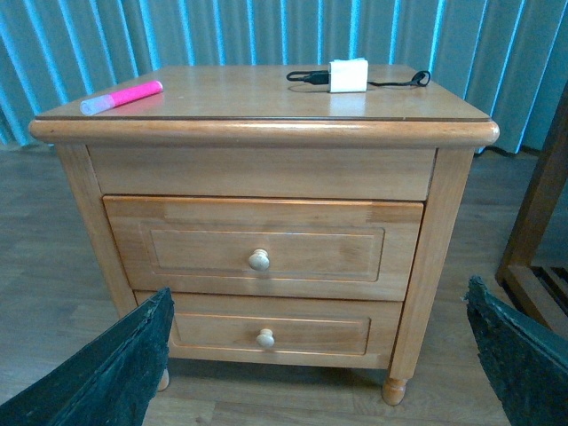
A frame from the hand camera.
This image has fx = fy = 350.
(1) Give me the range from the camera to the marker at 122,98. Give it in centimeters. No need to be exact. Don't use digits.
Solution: forty-two centimetres
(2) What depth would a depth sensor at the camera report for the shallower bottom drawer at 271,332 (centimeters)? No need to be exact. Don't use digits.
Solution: fifty-two centimetres
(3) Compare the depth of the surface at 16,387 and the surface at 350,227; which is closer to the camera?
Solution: the surface at 350,227
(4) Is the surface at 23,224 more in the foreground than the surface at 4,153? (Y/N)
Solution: Y
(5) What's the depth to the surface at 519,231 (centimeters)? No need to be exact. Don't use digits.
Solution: eighty-three centimetres
